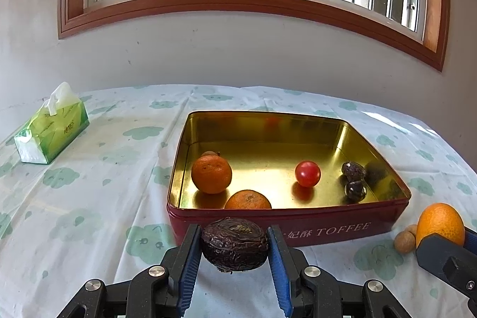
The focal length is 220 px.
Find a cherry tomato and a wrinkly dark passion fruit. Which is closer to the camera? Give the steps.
Cherry tomato: pixel (307, 173), depth ~ 23.0 cm
Wrinkly dark passion fruit: pixel (234, 244), depth ~ 10.1 cm
Comparison: 10.1 < 23.0
Closer: wrinkly dark passion fruit
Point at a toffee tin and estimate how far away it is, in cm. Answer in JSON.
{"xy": [303, 222], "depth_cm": 15.7}
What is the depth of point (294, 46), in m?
0.56
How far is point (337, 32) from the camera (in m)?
0.52
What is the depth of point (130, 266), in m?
0.15
